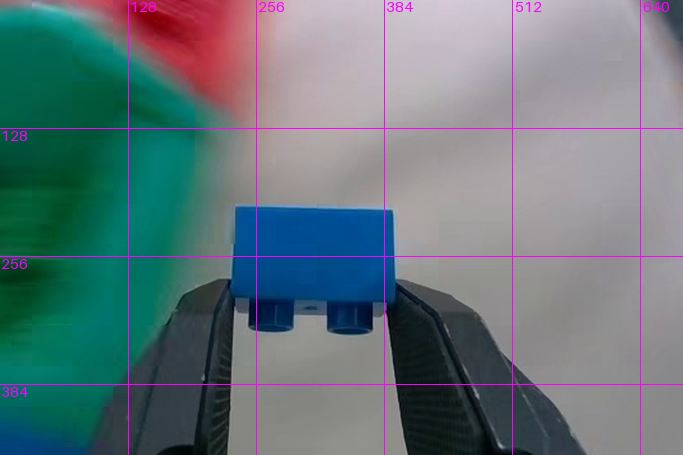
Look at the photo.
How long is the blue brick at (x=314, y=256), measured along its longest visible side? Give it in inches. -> Around 1.2 in
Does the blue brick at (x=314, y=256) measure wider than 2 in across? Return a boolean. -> False
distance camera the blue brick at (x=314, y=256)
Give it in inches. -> Around 3.7 in
